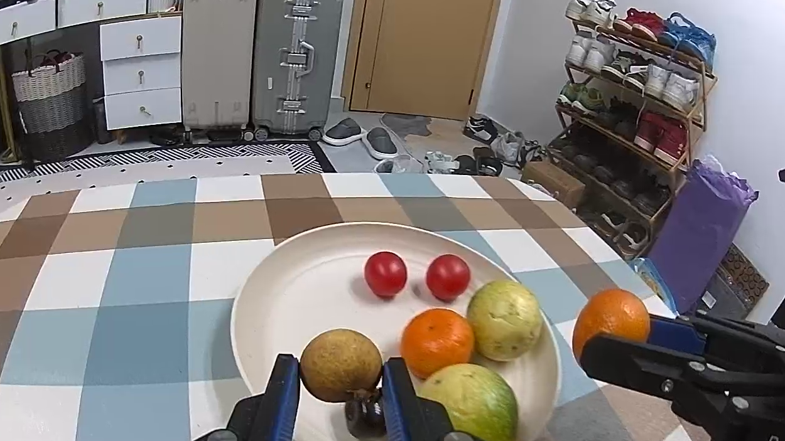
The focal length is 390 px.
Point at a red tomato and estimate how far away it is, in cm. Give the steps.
Pixel: (384, 268)
Endpoints: (369, 257), (401, 289)
Size in pixels = √((401 − 369)² + (289 − 257)²) = 45 px
Real size ≈ 3.0 cm
Distance = focal length × real size / size in pixels = 390 × 3.0 / 45 = 26.0 cm
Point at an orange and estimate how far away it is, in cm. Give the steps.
Pixel: (436, 342)
Endpoints: (401, 354), (471, 327)
Size in pixels = √((471 − 401)² + (354 − 327)²) = 75 px
Real size ≈ 4.1 cm
Distance = focal length × real size / size in pixels = 390 × 4.1 / 75 = 21.3 cm
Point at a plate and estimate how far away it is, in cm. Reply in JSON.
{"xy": [311, 288], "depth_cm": 25.6}
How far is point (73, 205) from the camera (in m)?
0.307
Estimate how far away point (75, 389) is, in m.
0.172
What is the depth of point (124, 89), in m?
1.284
